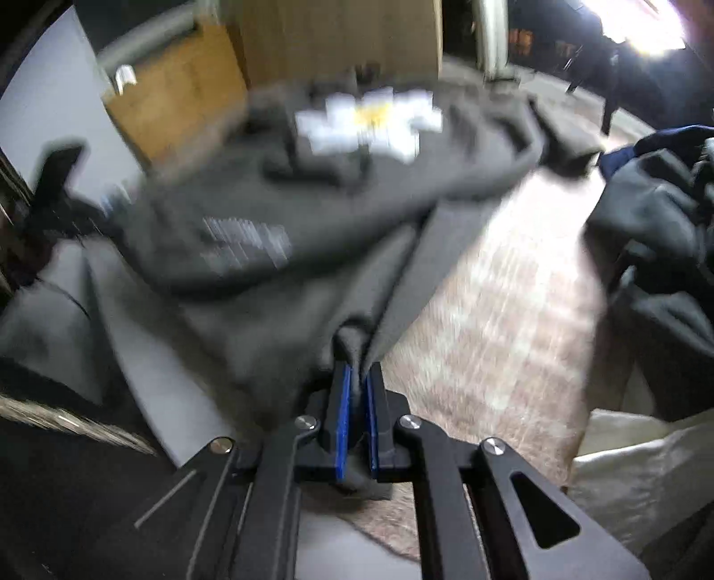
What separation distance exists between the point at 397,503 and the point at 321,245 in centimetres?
16.3

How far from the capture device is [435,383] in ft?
0.46

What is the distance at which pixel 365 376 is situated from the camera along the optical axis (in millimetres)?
115

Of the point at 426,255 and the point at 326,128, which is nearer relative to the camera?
the point at 426,255

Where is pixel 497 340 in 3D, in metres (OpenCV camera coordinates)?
(0.081, 0.023, 0.143)

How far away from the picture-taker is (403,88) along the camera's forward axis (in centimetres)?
32.1

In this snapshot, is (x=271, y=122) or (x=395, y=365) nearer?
(x=395, y=365)

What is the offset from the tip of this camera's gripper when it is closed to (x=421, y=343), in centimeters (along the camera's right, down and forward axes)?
(3.5, -1.2, 2.5)

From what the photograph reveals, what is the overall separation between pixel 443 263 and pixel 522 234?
0.07 m

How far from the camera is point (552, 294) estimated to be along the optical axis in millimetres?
146

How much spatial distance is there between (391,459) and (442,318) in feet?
0.34

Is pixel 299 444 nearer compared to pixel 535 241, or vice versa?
pixel 299 444

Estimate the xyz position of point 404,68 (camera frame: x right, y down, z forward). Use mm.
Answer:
(87, -425, 368)

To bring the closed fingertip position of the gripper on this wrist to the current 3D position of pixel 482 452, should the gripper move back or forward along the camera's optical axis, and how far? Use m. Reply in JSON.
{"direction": "back", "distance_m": 0.065}

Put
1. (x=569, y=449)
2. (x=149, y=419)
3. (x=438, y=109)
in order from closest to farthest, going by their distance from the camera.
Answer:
(x=569, y=449) < (x=149, y=419) < (x=438, y=109)

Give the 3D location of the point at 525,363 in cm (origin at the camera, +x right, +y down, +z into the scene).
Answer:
(9.5, 3.6, 13.2)

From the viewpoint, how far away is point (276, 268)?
184 mm

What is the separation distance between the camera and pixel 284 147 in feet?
0.90

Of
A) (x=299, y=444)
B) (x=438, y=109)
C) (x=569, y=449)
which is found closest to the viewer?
(x=299, y=444)

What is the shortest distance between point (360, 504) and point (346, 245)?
0.16m

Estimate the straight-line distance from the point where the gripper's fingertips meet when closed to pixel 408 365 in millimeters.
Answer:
34

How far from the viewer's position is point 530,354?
0.13 m

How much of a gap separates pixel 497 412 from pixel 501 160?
201mm

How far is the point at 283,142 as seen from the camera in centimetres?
28.3

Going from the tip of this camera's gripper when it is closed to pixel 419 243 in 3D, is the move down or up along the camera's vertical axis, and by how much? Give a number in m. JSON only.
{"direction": "up", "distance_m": 0.071}

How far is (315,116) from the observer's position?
0.31 metres

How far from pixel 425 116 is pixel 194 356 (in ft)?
1.12
